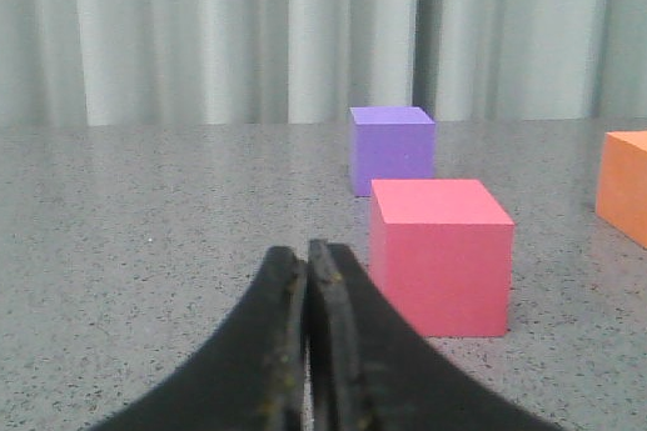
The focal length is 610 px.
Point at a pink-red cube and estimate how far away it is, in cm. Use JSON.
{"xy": [442, 232], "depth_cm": 28.8}
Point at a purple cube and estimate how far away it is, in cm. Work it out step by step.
Pixel: (392, 136)
Edges: (352, 151), (433, 151)
Apparent size = 433 - 352 = 81 px
Real size: about 6.4 cm
Distance = focal length * real size / apparent size = 610 * 6.4 / 81 = 48.2 cm
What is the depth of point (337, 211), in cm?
45.8
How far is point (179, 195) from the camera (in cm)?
49.2
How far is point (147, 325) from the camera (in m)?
0.31
